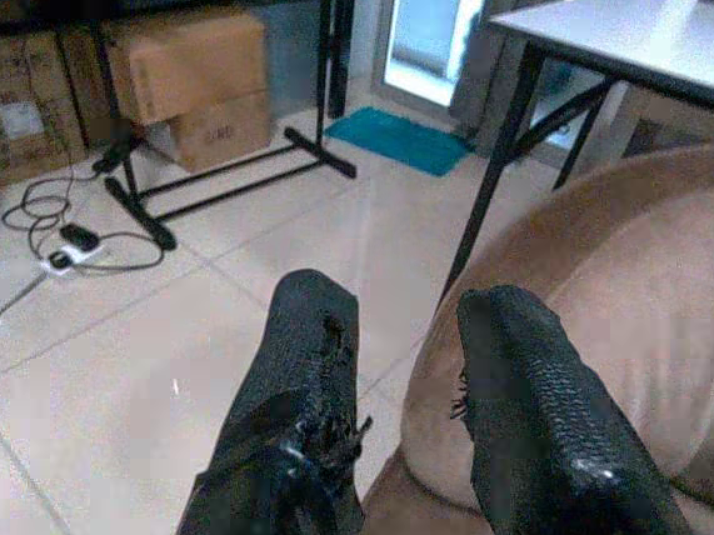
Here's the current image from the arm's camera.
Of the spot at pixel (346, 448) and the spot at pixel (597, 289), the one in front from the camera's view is the spot at pixel (346, 448).
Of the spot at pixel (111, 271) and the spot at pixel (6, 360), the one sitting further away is the spot at pixel (111, 271).
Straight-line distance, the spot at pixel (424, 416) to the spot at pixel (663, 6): 90.6 cm.
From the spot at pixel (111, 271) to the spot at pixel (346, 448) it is 129.2 cm.
